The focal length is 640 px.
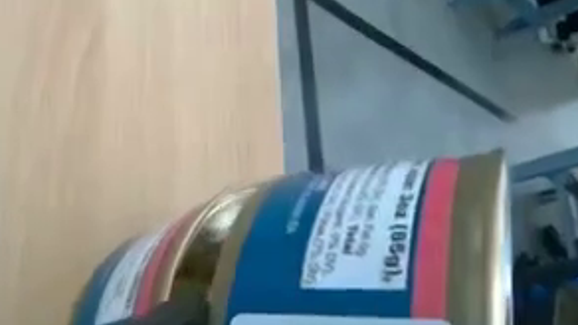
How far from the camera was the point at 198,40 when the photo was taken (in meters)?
0.230

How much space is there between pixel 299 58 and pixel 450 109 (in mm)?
960

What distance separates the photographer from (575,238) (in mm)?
3026

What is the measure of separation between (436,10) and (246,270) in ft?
9.582

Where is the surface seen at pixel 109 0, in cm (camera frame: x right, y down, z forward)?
(-5.5, -4.9, 20.5)

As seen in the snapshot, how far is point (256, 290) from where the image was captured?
10.1 centimetres

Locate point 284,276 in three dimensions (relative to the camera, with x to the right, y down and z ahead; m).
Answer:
(-0.001, 0.018, 0.100)

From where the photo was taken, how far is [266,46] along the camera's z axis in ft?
0.839

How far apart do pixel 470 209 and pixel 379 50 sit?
2.336 meters

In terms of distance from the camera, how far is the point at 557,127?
3730mm

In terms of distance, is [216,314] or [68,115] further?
[68,115]

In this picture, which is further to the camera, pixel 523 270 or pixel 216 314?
pixel 523 270

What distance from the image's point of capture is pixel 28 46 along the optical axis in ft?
0.588

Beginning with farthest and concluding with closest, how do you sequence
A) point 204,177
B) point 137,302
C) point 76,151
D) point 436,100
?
point 436,100 > point 204,177 > point 76,151 > point 137,302

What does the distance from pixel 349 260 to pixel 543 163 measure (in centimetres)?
326.2

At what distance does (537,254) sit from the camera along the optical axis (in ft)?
9.984

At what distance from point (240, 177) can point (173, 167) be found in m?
0.029

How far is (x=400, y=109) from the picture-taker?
238.0cm

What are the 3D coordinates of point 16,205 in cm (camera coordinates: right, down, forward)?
(-6.8, 1.1, 16.3)

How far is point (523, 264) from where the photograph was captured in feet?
9.335

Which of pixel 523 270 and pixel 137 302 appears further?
pixel 523 270

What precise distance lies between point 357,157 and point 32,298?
193.3 cm

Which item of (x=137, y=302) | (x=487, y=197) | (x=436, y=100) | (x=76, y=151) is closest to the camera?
(x=487, y=197)
